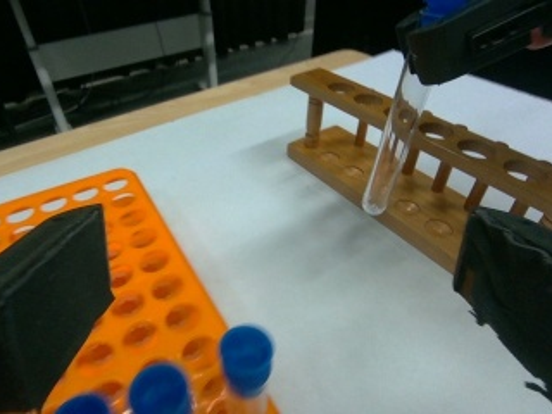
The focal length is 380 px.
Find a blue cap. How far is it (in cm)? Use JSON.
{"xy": [245, 347], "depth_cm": 11.1}
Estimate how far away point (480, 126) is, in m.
0.42
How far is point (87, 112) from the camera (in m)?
1.86
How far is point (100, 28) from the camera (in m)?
1.80
